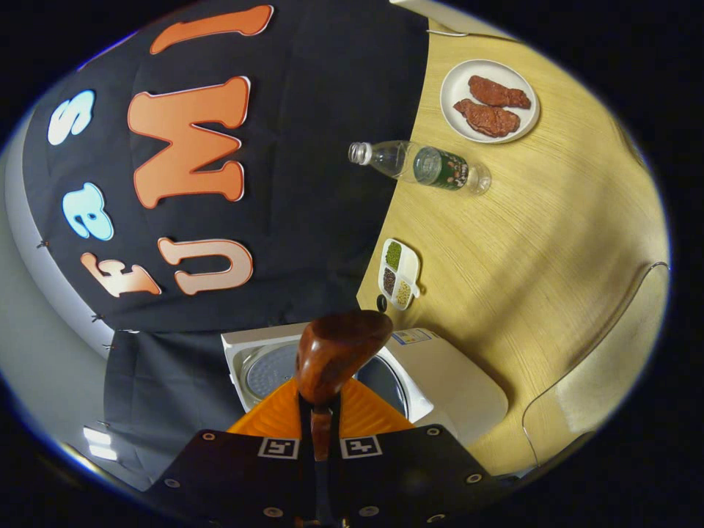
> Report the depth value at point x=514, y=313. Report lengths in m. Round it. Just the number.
0.28
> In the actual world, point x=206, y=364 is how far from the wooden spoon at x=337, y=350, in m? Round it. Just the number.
1.16
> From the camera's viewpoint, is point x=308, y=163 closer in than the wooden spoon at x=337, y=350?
Nope
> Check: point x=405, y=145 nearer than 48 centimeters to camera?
Yep
